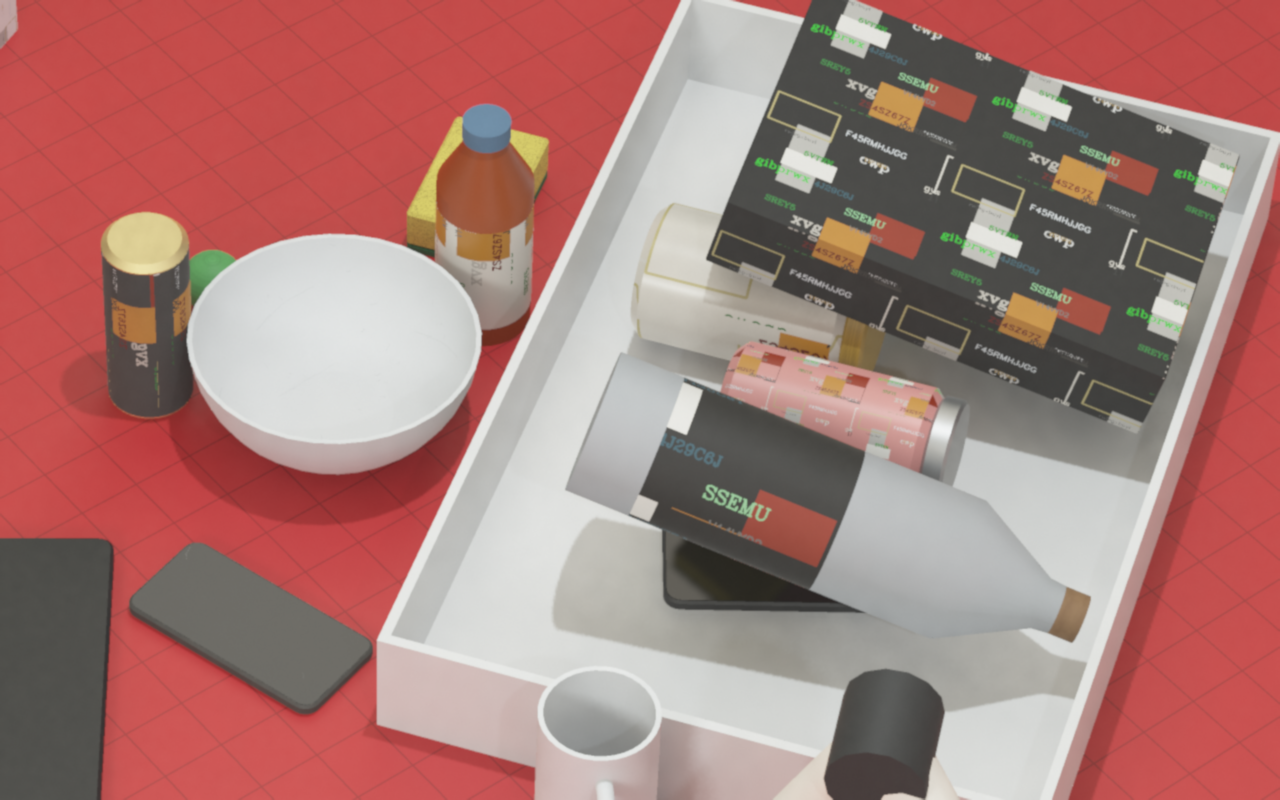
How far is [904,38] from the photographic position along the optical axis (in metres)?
3.333

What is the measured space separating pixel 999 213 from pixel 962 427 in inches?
5.81

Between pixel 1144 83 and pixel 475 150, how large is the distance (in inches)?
20.80

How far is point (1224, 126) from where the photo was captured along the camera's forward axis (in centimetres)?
341.2

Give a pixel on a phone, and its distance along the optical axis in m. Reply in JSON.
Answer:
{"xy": [251, 628], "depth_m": 3.174}

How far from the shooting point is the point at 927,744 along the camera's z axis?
2.769 m

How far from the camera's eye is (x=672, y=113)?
3.507 meters

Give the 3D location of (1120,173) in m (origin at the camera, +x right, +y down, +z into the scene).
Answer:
(0.298, -0.141, 3.307)

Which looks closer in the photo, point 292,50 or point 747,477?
point 747,477

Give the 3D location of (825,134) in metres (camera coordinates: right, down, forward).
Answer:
(0.114, -0.163, 3.270)

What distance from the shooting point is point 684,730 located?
10.016 feet

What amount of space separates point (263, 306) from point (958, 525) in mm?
492

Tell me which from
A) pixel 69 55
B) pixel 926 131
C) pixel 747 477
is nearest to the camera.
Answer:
pixel 747 477

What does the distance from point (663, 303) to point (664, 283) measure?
1.3cm

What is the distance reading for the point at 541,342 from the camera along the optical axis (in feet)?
10.789

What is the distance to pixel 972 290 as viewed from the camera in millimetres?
3222

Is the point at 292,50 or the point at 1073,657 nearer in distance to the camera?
the point at 1073,657

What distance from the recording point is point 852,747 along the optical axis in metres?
2.755
